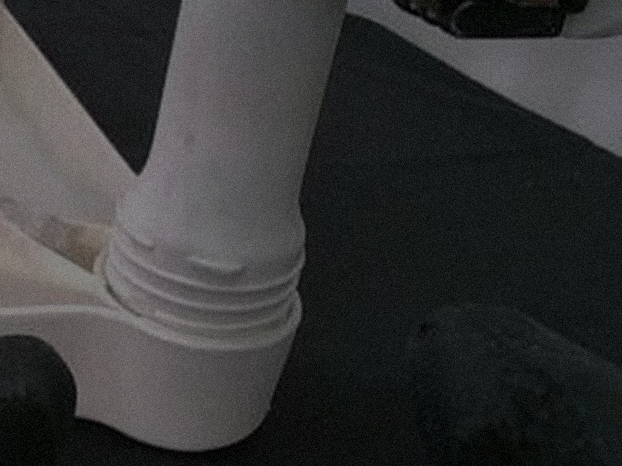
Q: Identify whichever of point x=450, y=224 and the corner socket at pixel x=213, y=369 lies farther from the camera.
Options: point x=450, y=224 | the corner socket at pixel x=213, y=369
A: point x=450, y=224
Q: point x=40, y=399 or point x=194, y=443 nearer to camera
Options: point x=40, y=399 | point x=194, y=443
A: point x=40, y=399
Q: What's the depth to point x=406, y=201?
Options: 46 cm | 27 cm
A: 46 cm
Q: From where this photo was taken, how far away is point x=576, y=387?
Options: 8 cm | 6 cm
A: 8 cm
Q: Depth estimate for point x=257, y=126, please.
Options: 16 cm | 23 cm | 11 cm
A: 23 cm
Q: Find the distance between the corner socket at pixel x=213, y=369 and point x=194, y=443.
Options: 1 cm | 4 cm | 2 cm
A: 2 cm
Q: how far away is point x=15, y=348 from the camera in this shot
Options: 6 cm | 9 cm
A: 9 cm
